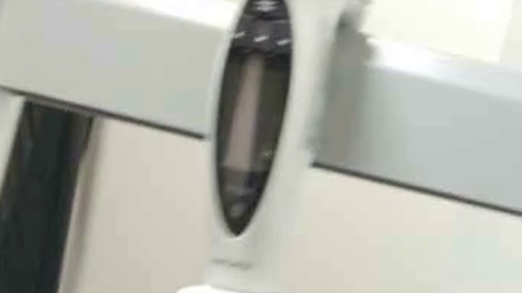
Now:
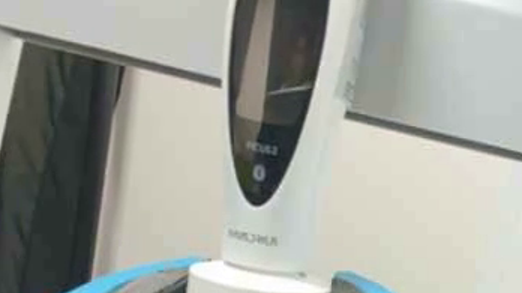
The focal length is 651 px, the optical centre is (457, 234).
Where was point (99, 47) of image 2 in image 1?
[95, 106]
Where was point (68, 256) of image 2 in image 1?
out of view
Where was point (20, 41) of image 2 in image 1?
[20, 100]
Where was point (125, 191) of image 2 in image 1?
[88, 238]
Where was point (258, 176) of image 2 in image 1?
[234, 214]
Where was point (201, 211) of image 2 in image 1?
[165, 257]
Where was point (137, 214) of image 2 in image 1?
[100, 260]
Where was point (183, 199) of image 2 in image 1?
[147, 245]
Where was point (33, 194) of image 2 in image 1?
out of view
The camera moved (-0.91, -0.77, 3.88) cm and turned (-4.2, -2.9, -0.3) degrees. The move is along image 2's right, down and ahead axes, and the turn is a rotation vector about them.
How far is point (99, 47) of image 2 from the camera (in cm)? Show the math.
Match in image 1: (95, 106)
Lens distortion: too large to triangulate
Depth by eye ~ 19.7 cm
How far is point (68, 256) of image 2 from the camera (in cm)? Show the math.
Match in image 1: out of view, so can't triangulate
Depth by eye ~ 108.5 cm
